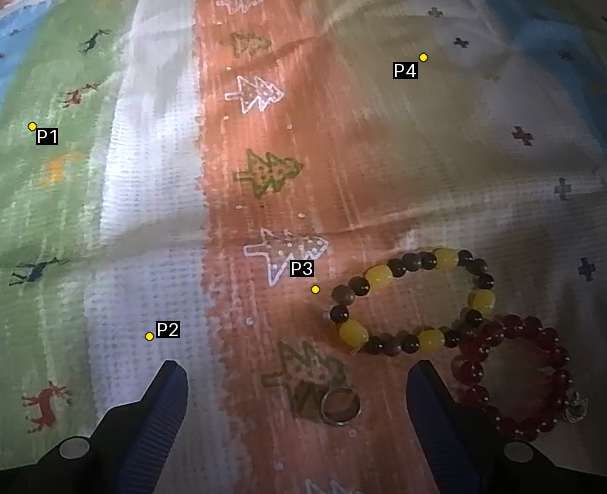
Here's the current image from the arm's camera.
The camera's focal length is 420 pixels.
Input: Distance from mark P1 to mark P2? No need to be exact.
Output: 21 cm
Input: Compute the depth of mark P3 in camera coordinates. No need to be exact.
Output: 21 cm
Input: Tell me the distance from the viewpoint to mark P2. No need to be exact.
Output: 19 cm
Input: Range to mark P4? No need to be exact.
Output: 31 cm
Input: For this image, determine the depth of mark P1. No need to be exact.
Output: 27 cm
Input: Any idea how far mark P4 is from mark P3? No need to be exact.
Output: 22 cm
